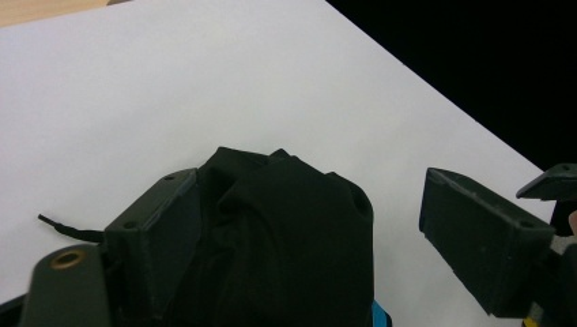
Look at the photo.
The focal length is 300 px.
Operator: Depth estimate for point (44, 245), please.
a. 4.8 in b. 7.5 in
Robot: b
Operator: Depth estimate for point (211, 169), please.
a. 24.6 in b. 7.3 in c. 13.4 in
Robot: b
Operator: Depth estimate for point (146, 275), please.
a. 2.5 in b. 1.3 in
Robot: a
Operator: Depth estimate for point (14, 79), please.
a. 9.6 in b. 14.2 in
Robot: a
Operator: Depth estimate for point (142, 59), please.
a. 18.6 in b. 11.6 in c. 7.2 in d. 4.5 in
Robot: b
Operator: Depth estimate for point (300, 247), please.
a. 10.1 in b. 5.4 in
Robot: b
